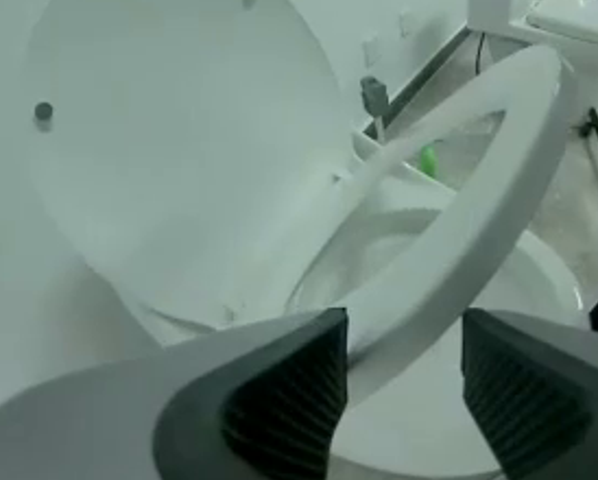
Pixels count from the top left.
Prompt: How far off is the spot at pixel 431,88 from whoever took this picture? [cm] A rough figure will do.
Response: About 123 cm.

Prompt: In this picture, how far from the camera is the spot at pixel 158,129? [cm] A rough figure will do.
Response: About 33 cm.

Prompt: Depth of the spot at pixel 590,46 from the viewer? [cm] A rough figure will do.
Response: About 60 cm.

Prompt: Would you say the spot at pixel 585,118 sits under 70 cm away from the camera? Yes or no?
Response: No.

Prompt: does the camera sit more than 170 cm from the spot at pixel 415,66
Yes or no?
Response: No.

